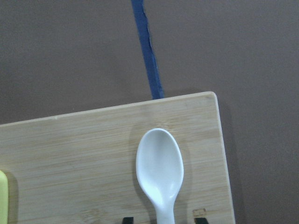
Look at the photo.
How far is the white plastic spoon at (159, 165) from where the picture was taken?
0.154 metres
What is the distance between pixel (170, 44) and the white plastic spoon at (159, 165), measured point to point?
0.096 metres
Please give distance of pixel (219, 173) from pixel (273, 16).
0.134 metres
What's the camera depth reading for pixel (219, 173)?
0.163 metres
